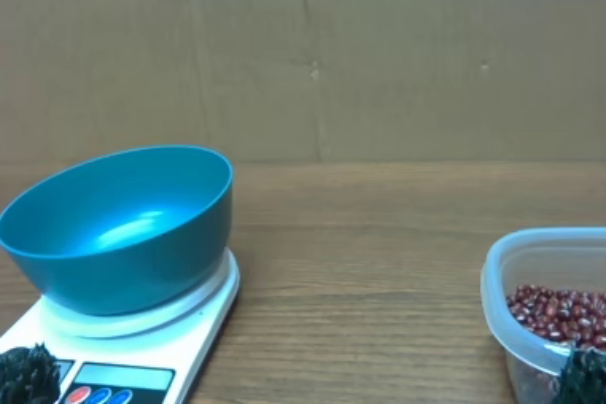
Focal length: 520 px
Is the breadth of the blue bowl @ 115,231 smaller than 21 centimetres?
Yes.

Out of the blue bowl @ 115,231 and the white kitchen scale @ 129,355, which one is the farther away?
The blue bowl.

